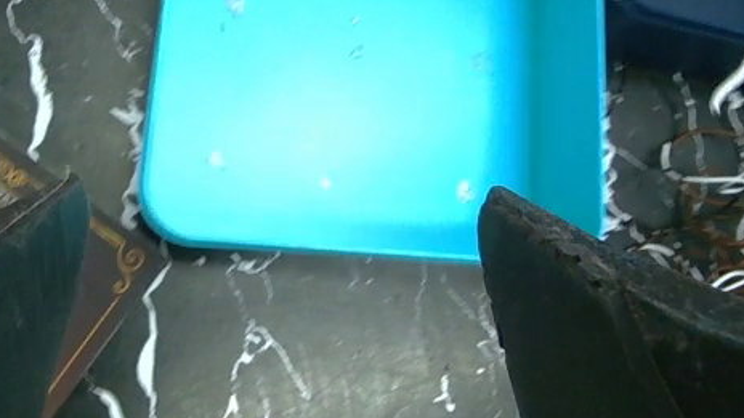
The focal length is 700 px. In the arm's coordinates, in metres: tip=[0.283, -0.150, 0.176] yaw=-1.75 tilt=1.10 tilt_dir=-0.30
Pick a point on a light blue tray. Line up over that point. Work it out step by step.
Light blue tray: at (379, 76)
Spot straight below the gripper: (200, 223)
Gap right in the picture ≈ 0.082 m
Gap up in the picture ≈ 0.070 m
Picture right, in the arm's axes = (cos(yaw), sin(yaw)) = (cos(-1.75), sin(-1.75)) = (-0.178, -0.984)
Picture up, in the arm's axes = (-sin(yaw), cos(yaw)) = (0.984, -0.178)
Move = gap right · picture right + gap up · picture up = 0.082 · (-0.178, -0.984) + 0.070 · (0.984, -0.178) = (0.054, -0.093) m
Goal = tip + move = (0.283, -0.150) + (0.054, -0.093) = (0.337, -0.243) m
Distance to move = √(0.054² + (-0.093)²) = 0.108 m
Already lined up (within 0.02 m)? 0.108 ≥ 0.02, so no
